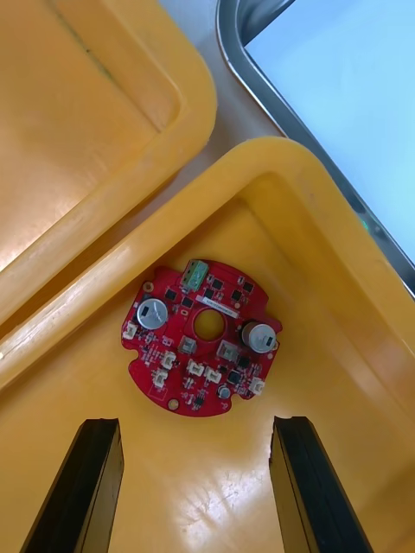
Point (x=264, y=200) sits 17 cm from the camera.
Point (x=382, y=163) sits 21 cm from the camera.
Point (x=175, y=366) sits 20 cm from the camera.
